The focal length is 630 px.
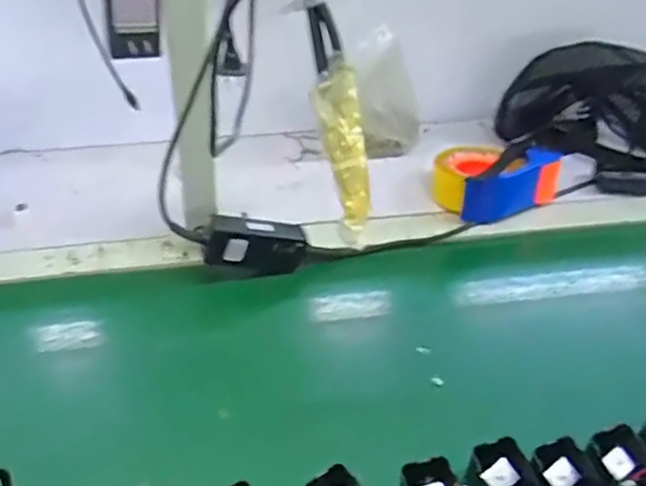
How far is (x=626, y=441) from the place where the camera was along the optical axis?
0.576 meters

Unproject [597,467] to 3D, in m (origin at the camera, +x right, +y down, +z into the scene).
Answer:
(0.228, 0.189, 0.536)

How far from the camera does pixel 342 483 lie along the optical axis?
1.651 feet

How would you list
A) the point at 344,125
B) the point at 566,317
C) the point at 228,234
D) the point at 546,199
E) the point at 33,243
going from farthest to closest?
1. the point at 566,317
2. the point at 546,199
3. the point at 33,243
4. the point at 228,234
5. the point at 344,125

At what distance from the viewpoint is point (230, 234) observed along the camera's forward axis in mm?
678

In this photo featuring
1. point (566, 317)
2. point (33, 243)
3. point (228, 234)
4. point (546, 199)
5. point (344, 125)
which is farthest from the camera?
point (566, 317)

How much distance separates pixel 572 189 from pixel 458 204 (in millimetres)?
195

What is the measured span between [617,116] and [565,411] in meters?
0.830

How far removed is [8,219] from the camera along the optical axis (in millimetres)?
781

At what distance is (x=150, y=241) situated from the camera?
29.53 inches

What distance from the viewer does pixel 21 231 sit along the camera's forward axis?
2.508 feet

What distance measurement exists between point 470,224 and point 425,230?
5.6 centimetres

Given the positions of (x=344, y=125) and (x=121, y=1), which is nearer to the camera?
(x=344, y=125)

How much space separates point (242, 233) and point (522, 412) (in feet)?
3.381

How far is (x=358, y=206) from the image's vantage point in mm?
261

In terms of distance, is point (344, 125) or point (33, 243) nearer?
point (344, 125)

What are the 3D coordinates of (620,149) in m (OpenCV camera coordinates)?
(0.451, -0.140, 1.018)

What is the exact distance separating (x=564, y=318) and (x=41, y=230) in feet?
3.472

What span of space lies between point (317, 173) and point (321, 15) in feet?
2.016

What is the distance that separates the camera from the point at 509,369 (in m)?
1.444

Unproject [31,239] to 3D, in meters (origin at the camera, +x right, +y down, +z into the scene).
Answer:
(-0.365, -0.004, 0.755)

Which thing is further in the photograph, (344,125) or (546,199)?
(546,199)

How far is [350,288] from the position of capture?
91.5 centimetres
